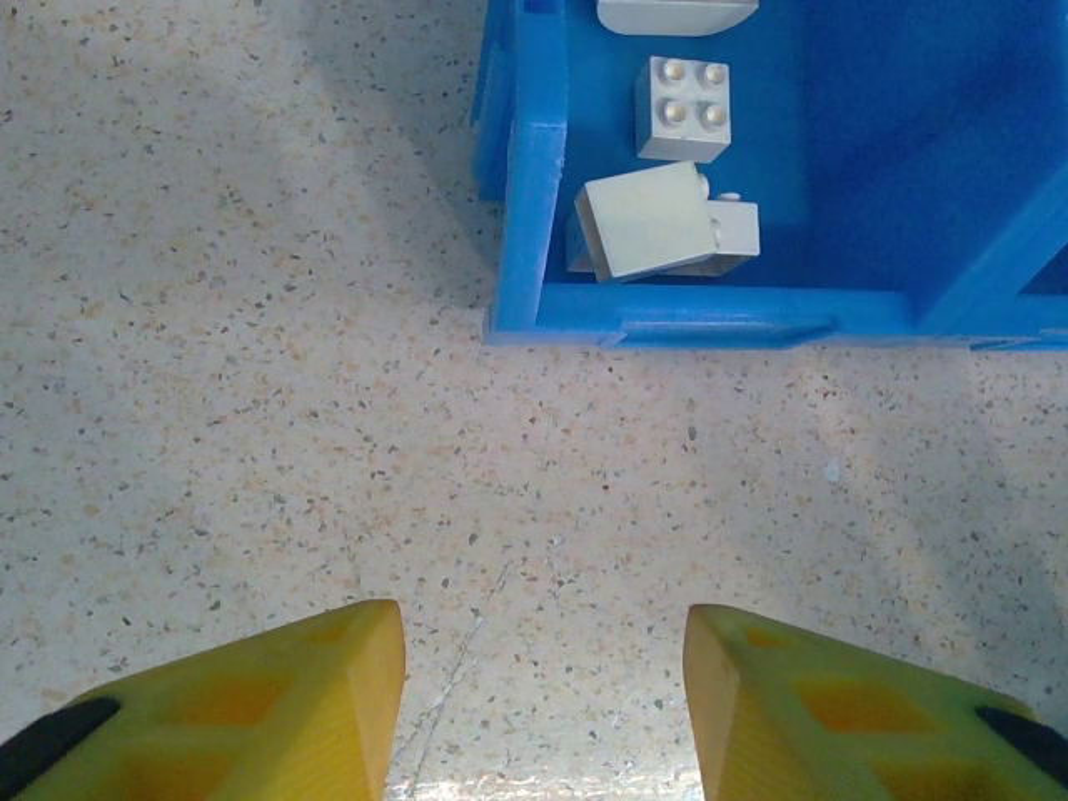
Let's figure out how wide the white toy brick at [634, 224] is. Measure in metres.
Somewhere near 0.041 m.

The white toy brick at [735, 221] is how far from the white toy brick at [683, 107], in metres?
My estimate is 0.048 m.

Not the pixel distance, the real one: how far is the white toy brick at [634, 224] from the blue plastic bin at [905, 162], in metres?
Best guess: 0.098 m.

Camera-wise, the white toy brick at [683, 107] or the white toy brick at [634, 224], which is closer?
That would be the white toy brick at [634, 224].

